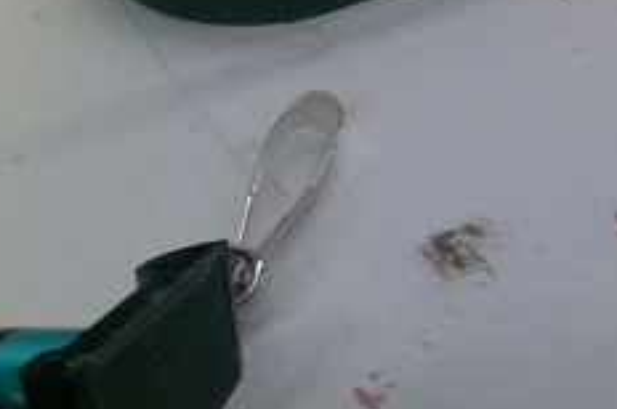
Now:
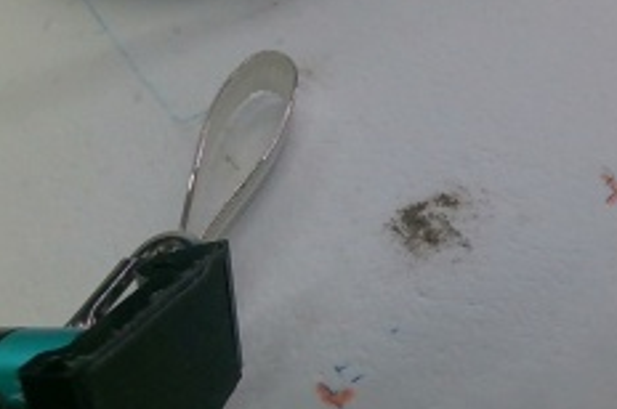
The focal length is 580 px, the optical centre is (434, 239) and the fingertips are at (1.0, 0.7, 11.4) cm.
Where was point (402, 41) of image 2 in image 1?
[435, 87]
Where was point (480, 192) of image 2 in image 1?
[503, 224]
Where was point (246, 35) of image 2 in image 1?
[292, 77]
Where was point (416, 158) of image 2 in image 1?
[445, 191]
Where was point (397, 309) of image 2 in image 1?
[427, 325]
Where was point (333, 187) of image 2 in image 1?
[371, 214]
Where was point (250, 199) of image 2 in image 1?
[296, 222]
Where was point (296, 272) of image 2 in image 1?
[336, 288]
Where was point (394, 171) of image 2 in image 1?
[426, 202]
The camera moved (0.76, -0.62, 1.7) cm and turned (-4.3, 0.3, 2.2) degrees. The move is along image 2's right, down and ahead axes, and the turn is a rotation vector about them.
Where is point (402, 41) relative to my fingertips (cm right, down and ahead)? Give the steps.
Same point in image 1: (435, 87)
Lens distortion: small
Without the rotation = (435, 87) rotated by (4.3, -0.3, -2.2) degrees = (425, 40)
Disparity in x = 425 - 402 = 23 px
Pixels from centre = 425 - 434 = -9 px
Depth = (focal length × move right - pixels from centre × move ahead) / disparity = (580 × 0.76 - (-9) × 1.7) / 23 = (440.8 - (-15.3)) / 23 = 456.1 / 23 = 19.8 cm
Right of the camera = (x - centre x) × depth / focal length = (402 - 434) × 19.8 / 580 = -1.1 cm
Down from the camera = (y - centre y) × depth / focal length = (41 - 239) × 19.8 / 580 = -6.8 cm
From the fingertips = (right, down, depth) - fingertips = (-1.1, -6.8, 19.8) - (1.0, 0.7, 11.4) = (-2.1, -7.5, 8.4) cm
Between the fingers? no
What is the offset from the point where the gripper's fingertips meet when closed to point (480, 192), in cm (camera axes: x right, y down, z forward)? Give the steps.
Same point in image 1: (503, 224)
Lens distortion: small
Without the rotation = (503, 224) rotated by (4.3, -0.3, -2.2) degrees = (499, 178)
Disparity in x = 499 - 480 = 19 px
Pixels from centre = 499 - 434 = 65 px
Depth = (focal length × move right - pixels from centre × move ahead) / disparity = (580 × 0.76 - 65 × 1.7) / 19 = (440.8 - 110.5) / 19 = 330.3 / 19 = 17.4 cm
Right of the camera = (x - centre x) × depth / focal length = (480 - 434) × 17.4 / 580 = 1.4 cm
Down from the camera = (y - centre y) × depth / focal length = (192 - 239) × 17.4 / 580 = -1.4 cm
From the fingertips = (right, down, depth) - fingertips = (1.4, -1.4, 17.4) - (1.0, 0.7, 11.4) = (0.4, -2.1, 6.0) cm
Between the fingers? no
